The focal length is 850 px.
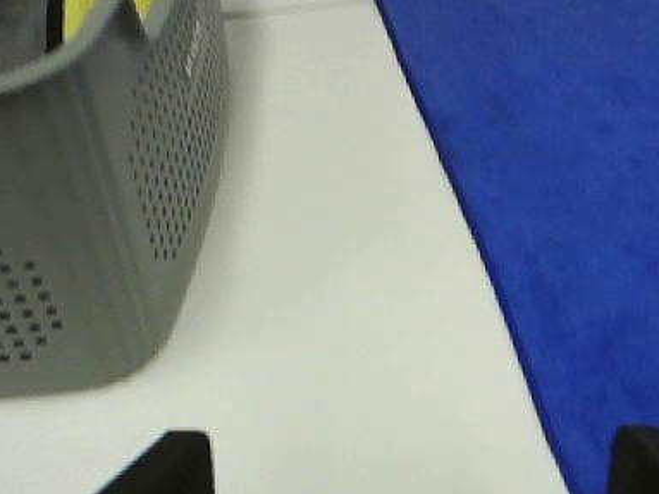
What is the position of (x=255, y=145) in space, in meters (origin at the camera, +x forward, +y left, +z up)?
(0.601, 0.051, 0.071)

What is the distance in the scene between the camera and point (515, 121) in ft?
1.973

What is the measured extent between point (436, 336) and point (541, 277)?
0.077 metres

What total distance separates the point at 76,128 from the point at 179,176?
0.126m

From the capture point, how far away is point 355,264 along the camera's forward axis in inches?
20.27

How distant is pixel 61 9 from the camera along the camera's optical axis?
488 mm

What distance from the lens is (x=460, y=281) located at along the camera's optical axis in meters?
0.500

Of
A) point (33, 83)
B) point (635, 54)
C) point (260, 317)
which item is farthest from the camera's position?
point (635, 54)

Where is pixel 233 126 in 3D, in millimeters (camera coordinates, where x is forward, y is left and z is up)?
(616, 68, 86)

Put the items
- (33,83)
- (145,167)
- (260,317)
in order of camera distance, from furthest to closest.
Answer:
(260,317), (145,167), (33,83)

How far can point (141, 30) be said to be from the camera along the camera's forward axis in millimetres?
396

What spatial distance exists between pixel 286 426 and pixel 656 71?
0.405m

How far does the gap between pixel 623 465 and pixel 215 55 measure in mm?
502

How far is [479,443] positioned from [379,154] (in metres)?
0.235

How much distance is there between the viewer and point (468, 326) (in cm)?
47.5

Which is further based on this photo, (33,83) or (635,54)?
(635,54)

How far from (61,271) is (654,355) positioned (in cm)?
30.7

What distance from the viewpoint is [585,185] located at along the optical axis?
21.72 inches

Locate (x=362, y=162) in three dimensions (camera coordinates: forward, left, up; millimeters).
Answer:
(581, -22, 58)

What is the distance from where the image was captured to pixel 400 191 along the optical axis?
21.98 inches

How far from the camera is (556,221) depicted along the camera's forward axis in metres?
0.529

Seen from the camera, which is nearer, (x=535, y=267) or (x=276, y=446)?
(x=276, y=446)

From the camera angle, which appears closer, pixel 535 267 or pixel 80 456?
pixel 80 456
